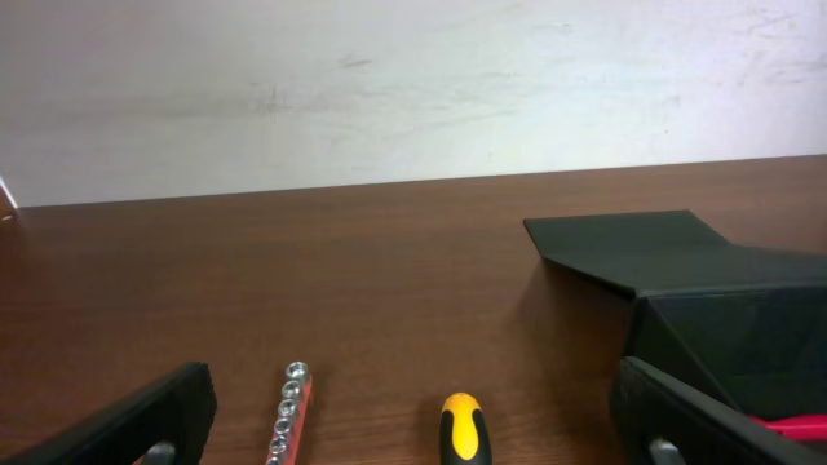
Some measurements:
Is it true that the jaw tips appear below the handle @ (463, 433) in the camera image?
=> no
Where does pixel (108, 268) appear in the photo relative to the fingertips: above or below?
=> above
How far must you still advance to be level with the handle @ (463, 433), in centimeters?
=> 9.0 cm
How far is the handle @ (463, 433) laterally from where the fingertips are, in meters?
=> 0.028 m to the right
